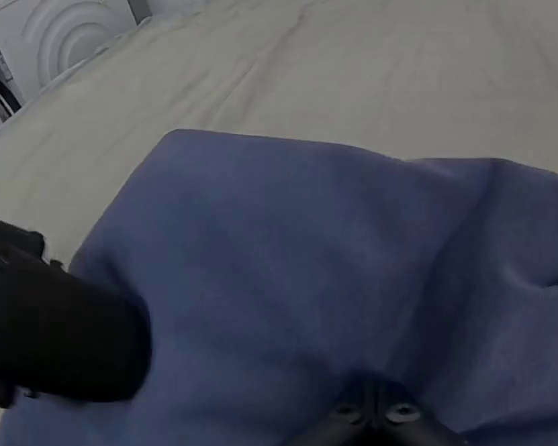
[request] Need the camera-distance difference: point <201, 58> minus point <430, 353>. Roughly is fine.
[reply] 39 centimeters
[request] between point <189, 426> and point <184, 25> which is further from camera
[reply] point <184, 25>
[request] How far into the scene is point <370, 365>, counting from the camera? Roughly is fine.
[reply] 11 centimeters
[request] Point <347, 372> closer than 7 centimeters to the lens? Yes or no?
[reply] no
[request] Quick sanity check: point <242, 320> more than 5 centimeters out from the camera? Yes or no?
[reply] yes
